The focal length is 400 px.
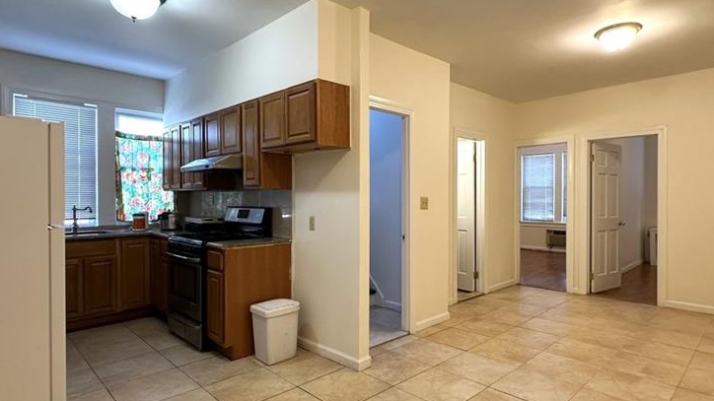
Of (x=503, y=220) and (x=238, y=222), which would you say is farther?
(x=503, y=220)

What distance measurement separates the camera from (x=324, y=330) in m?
3.45

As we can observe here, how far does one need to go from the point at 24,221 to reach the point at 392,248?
11.2ft

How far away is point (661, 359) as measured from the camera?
323cm

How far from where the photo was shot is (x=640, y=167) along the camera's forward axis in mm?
8087

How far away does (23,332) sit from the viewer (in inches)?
84.7

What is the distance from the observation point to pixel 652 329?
394 centimetres

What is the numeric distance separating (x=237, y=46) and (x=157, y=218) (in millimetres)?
2661

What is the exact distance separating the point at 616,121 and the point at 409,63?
10.1 feet

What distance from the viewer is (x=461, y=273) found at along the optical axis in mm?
5678

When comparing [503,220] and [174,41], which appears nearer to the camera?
[174,41]

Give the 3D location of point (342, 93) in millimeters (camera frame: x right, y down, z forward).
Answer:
(-101, -835, 3148)

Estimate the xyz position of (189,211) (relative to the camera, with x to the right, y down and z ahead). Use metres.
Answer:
(-2.22, 0.15, 5.51)

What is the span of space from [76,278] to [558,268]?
7.42 metres

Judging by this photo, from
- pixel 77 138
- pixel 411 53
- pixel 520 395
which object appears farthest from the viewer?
pixel 77 138

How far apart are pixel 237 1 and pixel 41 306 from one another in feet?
7.86

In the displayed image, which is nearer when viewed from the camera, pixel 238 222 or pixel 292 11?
pixel 292 11

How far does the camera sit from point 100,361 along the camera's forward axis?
3.45 meters

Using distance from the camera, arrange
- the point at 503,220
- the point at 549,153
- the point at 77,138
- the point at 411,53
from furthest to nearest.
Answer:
the point at 549,153
the point at 503,220
the point at 77,138
the point at 411,53

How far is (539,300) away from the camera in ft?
16.8

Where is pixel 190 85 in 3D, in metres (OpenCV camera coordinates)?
(-1.93, -1.35, 4.84)

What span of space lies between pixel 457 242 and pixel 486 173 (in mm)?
1127

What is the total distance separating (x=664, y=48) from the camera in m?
3.84
